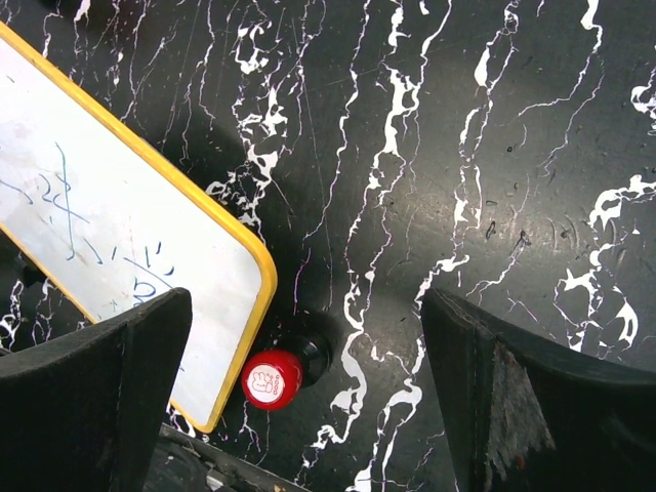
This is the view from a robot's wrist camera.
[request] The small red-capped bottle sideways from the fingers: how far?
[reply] 24 millimetres to the left
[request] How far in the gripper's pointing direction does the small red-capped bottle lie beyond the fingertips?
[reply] Roughly 14 millimetres
